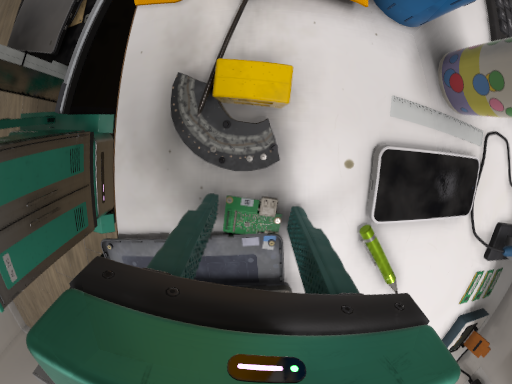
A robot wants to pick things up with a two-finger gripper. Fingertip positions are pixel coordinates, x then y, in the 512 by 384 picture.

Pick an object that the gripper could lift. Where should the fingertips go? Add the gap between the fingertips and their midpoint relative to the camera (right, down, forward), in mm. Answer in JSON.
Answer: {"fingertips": [[422, 223], [436, 142]], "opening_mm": 90, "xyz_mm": [186, -8, 199]}

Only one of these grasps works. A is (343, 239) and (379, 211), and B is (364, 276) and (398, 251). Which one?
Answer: B

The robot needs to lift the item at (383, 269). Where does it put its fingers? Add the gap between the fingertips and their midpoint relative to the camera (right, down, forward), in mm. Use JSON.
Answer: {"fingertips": [[366, 273], [394, 253]], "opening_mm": 38, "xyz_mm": [137, 79, 223]}

